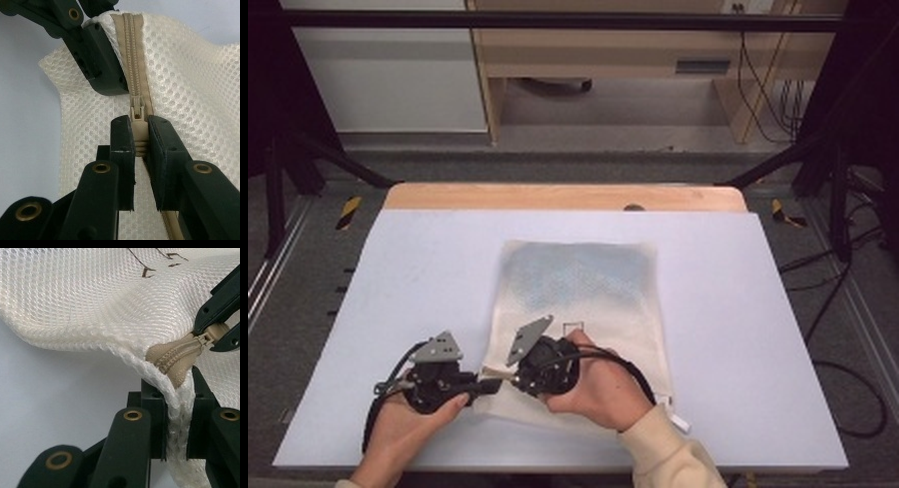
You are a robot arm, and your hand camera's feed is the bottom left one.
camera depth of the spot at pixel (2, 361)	132 millimeters
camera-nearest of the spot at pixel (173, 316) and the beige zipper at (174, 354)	the beige zipper at (174, 354)
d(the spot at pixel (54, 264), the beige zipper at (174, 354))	114 millimeters
